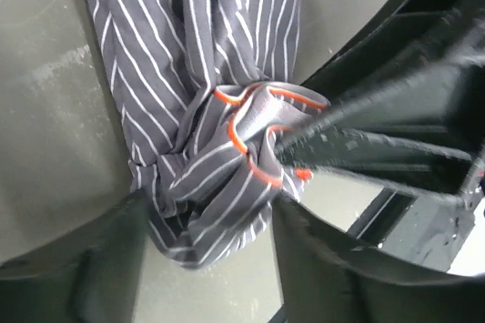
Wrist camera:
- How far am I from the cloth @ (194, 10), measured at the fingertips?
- 7.3 centimetres
